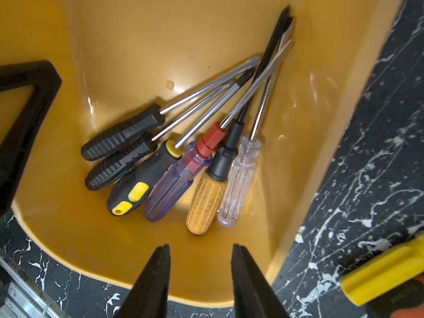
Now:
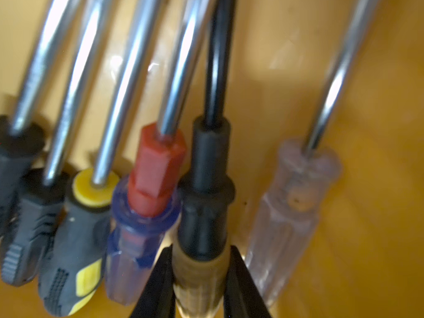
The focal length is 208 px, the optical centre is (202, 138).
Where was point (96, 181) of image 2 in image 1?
[176, 146]
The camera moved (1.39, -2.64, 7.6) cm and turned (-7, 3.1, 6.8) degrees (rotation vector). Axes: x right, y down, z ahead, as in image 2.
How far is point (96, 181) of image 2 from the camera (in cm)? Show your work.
Match in image 1: (176, 146)
Lens distortion: small
With the camera's turn undone = (176, 146) rotated by (7, -3.1, -6.8) degrees = (164, 124)
Disparity in x = 164 - 96 = 68 px
Pixels from centre = 164 - 202 = -38 px
Depth = (focal length * move right - pixels from centre * move ahead) / disparity = (208 * 1.39 - (-38) * 7.6) / 68 = (289.12 - (-288.8)) / 68 = 577.92 / 68 = 8.5 cm
